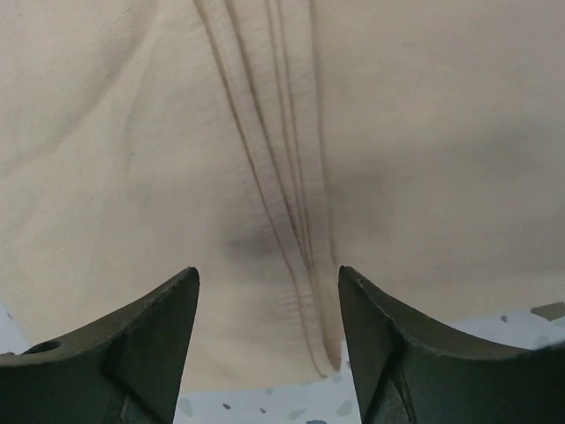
> ok so the surface at [85, 230] and the surface at [221, 401], which one is further away from the camera in this shot
The surface at [221, 401], by depth.
> ok so the surface at [192, 176] and the surface at [274, 24], which one is further away from the camera in this shot
The surface at [192, 176], by depth.
> How far do you reckon the surface at [408, 120] is from the surface at [85, 230] in centimeters?
Approximately 17.8 cm.
> How far does the surface at [286, 103] lie from the point of view of this shot in centimeters?
Its depth is about 16.6 cm.
